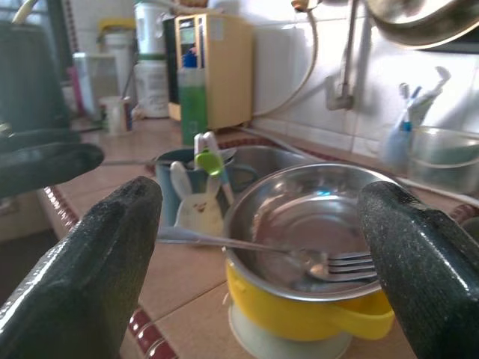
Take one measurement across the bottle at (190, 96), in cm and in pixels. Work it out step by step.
Real size ≈ 5.8 cm
Endpoints: (180, 97), (205, 95)
Apparent size = √((205 − 180)² + (97 − 95)²) = 25 px
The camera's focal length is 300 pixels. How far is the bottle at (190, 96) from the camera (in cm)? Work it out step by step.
Depth = focal length × real size / apparent size = 300 × 5.8 / 25 = 69.6 cm
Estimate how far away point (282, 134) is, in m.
0.818
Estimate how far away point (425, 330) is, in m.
0.064
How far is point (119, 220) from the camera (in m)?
0.069
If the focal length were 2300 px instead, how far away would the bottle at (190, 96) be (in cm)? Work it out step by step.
Depth = focal length × real size / apparent size = 2300 × 5.8 / 25 = 533.6 cm
